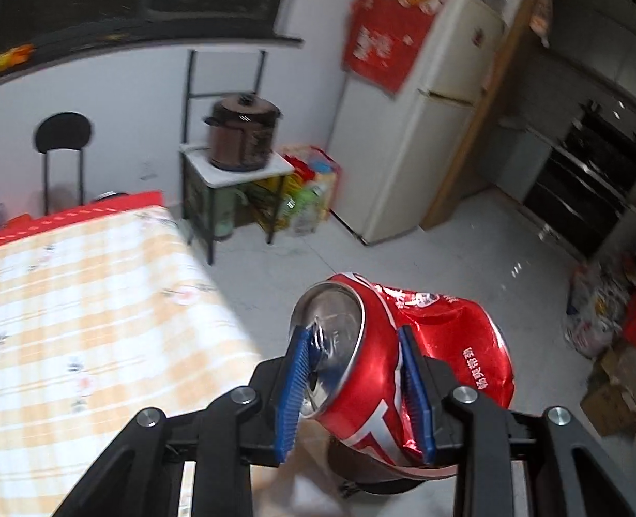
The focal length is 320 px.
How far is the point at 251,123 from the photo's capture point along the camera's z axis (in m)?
1.024

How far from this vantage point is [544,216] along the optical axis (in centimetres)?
243.3

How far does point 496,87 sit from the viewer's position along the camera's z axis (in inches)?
49.89

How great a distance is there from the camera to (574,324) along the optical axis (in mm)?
1477

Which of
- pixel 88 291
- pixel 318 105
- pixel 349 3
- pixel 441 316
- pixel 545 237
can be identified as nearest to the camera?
pixel 441 316

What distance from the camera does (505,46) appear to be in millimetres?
1118

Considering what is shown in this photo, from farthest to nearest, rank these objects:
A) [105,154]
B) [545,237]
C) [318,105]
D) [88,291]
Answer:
[545,237]
[318,105]
[105,154]
[88,291]

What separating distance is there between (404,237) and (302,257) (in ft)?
2.214

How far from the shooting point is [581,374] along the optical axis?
1.287 m

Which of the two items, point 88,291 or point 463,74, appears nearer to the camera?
point 88,291

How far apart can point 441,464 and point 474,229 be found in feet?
7.778

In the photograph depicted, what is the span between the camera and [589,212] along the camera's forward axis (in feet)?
6.724

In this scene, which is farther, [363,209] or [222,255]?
[363,209]

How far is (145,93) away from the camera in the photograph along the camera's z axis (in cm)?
101.2

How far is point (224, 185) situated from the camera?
44.03 inches

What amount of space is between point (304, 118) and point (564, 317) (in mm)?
2061

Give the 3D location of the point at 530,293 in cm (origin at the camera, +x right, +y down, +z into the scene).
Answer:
(136.9, 23.5, 173.1)

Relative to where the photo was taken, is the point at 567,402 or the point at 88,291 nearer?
the point at 88,291

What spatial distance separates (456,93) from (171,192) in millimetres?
1426

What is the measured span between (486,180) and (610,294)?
1509 millimetres

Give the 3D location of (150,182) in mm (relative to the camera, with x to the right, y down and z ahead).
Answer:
(-791, -348, 1319)

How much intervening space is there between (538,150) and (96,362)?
10.422 ft

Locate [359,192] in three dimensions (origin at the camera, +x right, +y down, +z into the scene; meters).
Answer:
(0.207, -0.341, 1.601)
